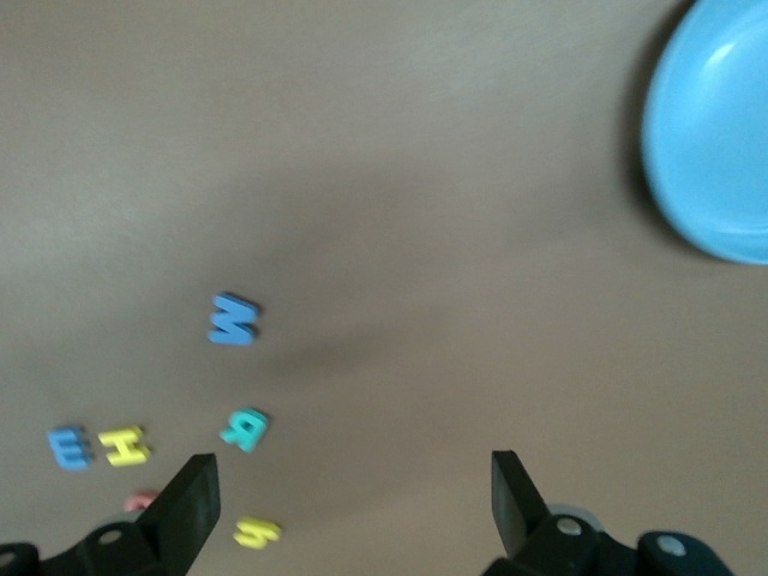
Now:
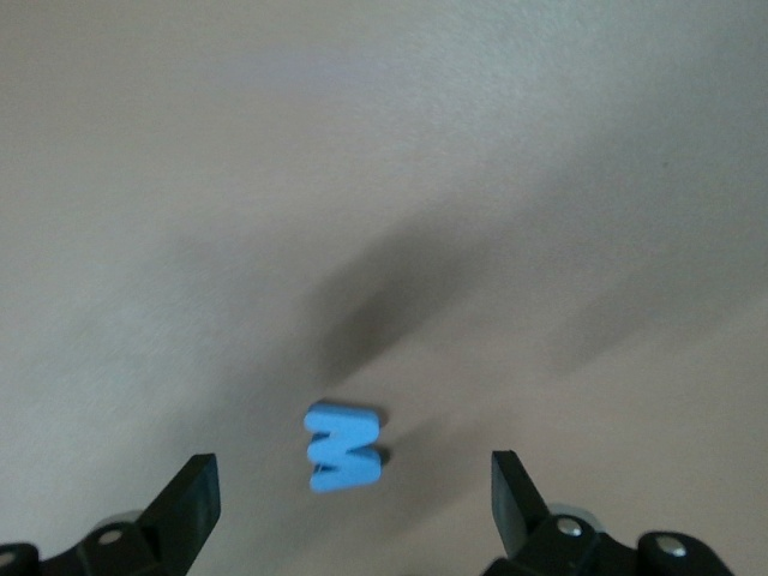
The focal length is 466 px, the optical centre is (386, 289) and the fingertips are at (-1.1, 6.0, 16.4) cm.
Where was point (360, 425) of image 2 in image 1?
[246, 311]
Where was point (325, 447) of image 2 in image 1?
[222, 317]
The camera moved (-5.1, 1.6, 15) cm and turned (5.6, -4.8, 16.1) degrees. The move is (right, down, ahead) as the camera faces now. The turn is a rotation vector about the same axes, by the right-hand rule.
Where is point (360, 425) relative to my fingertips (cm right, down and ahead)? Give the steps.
Same point in image 1: (246, 311)
Lens distortion: small
With the camera's turn undone = (246, 311) rotated by (-5.6, 4.8, -16.1) degrees = (303, 388)
Shift in x = 303 - 360 = -57 px
Pixels from centre = 303 - 386 = -83 px
Depth = (focal length × move right - pixels from centre × move ahead) / shift = (466 × (-5.1) - (-83) × 15) / (-57) = (-2376.6 - (-1245)) / (-57) = -1131.6 / (-57) = 19.9 cm
Right of the camera = (x - centre x) × depth / focal length = (360 - 386) × 19.9 / 466 = -1.1 cm
Down from the camera = (y - centre y) × depth / focal length = (425 - 289) × 19.9 / 466 = 5.8 cm
Offset = (right, down, depth) - fingertips = (-1.1, 5.8, 19.9) - (-1.1, 6.0, 16.4) = (0.0, -0.2, 3.5) cm
Would the fingertips close on that exact spot? no
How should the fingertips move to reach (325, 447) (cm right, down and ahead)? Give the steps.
Same point in image 1: (222, 317)
Lens distortion: small
With the camera's turn undone = (222, 317) rotated by (-5.6, 4.8, -16.1) degrees = (282, 400)
Shift in y = 400 - 447 = -47 px
Pixels from centre = 400 - 289 = 111 px
Depth = (focal length × move down - pixels from centre × move ahead) / shift = (466 × 1.6 - 111 × 15) / (-47) = (745.6 - 1665) / (-47) = -919.4 / (-47) = 19.6 cm
Right of the camera = (x - centre x) × depth / focal length = (325 - 386) × 19.6 / 466 = -2.6 cm
Down from the camera = (y - centre y) × depth / focal length = (447 - 289) × 19.6 / 466 = 6.6 cm
Offset = (right, down, depth) - fingertips = (-2.6, 6.6, 19.6) - (-1.1, 6.0, 16.4) = (-1.5, 0.6, 3.2) cm
Would the fingertips close on that exact spot? no
